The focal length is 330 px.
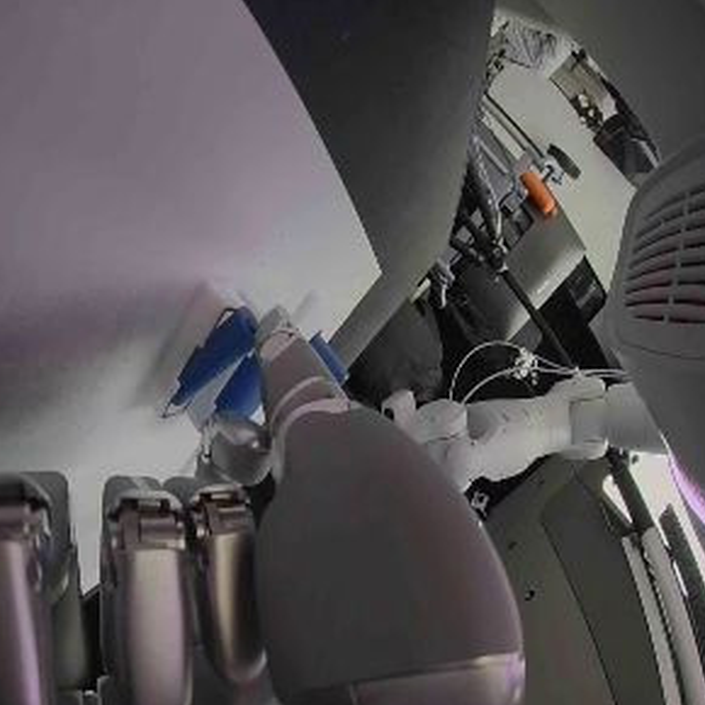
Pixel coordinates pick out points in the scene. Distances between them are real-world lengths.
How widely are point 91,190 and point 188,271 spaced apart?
54 mm

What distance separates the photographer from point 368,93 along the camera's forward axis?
0.472 ft

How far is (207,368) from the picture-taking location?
133mm

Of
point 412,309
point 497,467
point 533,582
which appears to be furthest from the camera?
point 533,582

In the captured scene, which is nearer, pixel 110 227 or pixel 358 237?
pixel 110 227

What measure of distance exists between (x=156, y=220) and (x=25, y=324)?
0.153ft

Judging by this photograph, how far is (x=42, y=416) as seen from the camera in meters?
0.079

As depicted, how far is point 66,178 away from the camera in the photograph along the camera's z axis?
0.054 metres

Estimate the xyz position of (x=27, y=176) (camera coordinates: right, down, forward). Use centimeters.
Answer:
(-6.4, -3.6, 4.4)

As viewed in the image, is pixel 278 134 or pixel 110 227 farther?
pixel 278 134

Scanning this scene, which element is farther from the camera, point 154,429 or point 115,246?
point 154,429

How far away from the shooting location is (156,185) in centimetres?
8.0

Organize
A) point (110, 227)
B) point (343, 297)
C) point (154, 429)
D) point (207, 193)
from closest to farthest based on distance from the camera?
point (110, 227), point (207, 193), point (154, 429), point (343, 297)

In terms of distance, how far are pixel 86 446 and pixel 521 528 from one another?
2.995m

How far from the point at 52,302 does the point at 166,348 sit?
67 millimetres

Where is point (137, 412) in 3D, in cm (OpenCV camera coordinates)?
(-10.6, 2.0, 13.7)

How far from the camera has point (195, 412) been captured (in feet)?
0.528

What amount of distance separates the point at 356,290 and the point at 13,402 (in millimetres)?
308

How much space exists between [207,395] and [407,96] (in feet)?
0.575

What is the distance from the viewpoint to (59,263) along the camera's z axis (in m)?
0.062

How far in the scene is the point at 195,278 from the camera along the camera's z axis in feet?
0.398

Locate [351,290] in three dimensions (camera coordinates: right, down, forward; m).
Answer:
(0.000, -0.049, 0.328)

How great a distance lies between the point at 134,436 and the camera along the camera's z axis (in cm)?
14.7
